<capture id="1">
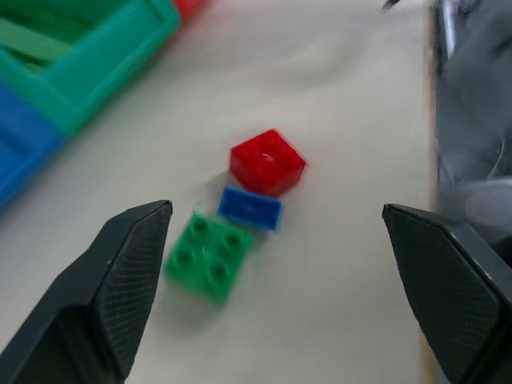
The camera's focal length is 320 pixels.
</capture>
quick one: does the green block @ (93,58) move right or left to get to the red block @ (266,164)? right
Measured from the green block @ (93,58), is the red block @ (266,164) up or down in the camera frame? down
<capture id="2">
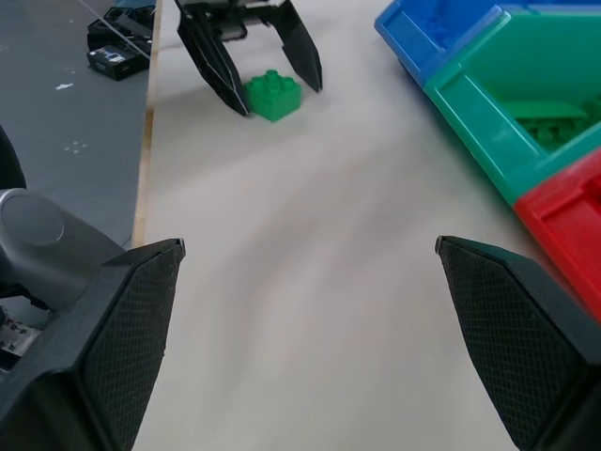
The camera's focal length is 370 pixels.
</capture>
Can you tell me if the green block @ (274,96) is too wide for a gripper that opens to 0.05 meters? No
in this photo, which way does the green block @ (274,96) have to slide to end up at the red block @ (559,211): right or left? right
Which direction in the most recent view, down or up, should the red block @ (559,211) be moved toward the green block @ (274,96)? up
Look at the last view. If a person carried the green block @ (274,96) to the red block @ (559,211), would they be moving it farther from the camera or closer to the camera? closer
